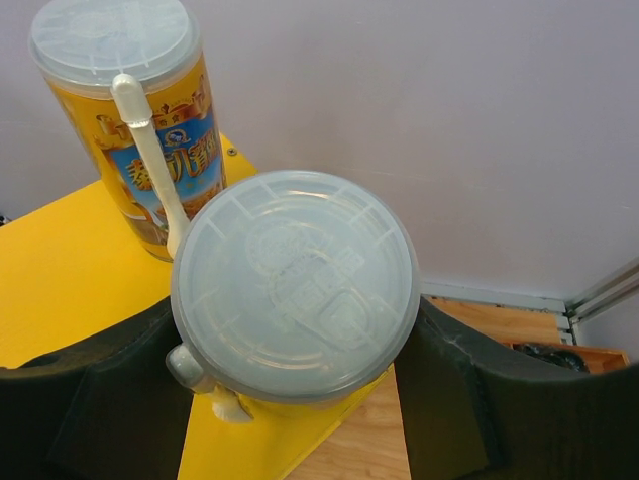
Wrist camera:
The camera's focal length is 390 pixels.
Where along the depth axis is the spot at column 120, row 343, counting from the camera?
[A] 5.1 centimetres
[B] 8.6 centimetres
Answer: [B]
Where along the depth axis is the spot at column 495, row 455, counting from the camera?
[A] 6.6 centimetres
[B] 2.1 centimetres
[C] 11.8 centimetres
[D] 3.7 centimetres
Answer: [A]
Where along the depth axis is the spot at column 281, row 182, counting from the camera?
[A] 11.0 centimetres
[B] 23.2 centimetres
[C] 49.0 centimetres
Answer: [A]
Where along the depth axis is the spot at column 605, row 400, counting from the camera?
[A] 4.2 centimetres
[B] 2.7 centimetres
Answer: [A]
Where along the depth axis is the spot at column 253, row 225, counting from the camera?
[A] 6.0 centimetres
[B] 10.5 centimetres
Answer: [B]
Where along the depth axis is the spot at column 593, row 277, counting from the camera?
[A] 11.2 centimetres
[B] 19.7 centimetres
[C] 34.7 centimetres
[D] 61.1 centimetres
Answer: [D]
